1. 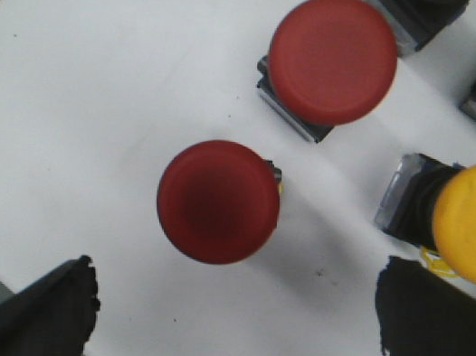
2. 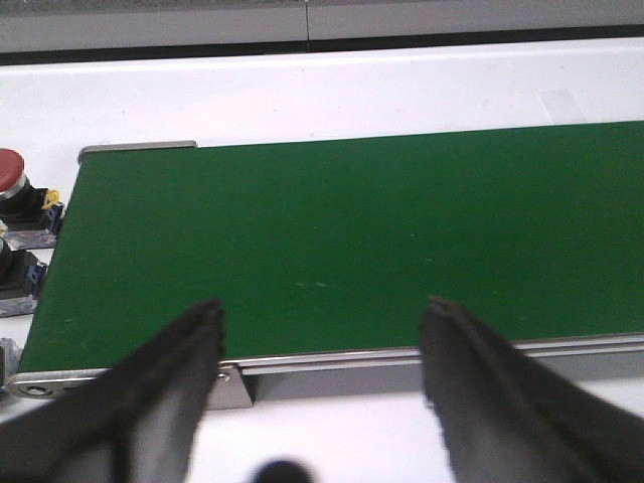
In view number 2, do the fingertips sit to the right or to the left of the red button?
Right
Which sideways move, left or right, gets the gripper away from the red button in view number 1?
Left
